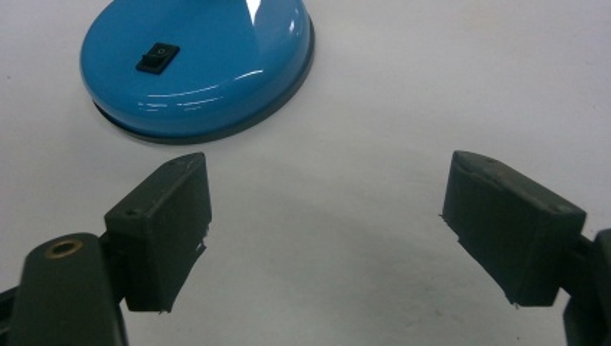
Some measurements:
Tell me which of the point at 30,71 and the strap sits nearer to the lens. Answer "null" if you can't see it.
null
